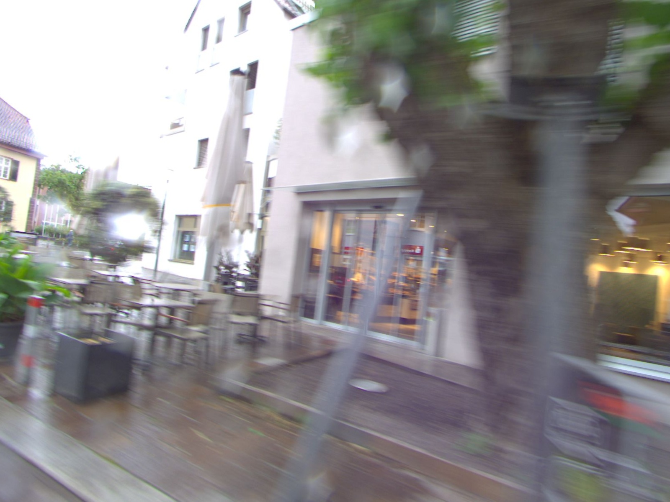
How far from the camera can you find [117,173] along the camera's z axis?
9055mm

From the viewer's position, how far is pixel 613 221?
2.57 m

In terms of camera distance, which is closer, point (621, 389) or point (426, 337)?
point (621, 389)

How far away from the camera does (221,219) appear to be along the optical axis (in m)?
5.89

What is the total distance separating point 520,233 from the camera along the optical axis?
2433 millimetres

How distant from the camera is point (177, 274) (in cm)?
2035

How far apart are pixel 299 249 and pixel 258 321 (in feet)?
11.6

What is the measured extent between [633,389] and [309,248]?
674cm

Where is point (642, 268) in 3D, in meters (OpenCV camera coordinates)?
(10.33, 0.57, 14.06)

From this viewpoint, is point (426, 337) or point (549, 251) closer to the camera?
point (549, 251)

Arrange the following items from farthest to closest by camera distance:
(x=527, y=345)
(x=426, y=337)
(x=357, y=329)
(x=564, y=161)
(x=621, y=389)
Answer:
(x=357, y=329) > (x=426, y=337) > (x=621, y=389) > (x=527, y=345) > (x=564, y=161)

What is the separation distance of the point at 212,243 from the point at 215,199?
0.59m

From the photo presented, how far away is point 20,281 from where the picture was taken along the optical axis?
14.5ft

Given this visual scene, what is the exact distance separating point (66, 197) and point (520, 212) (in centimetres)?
4789

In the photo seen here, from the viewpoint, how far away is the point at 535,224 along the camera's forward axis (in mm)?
2464

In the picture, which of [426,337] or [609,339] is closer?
[609,339]

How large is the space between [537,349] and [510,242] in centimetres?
86

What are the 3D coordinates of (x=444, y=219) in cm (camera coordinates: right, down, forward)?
(65, -18, 248)

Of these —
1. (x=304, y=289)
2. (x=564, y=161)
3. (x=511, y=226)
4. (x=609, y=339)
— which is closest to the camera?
(x=564, y=161)

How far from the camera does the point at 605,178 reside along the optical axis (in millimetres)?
2478

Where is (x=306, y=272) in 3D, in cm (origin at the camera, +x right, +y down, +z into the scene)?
(-69, 50, 1005)

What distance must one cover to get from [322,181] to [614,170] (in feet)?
24.2

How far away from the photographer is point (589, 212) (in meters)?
2.45
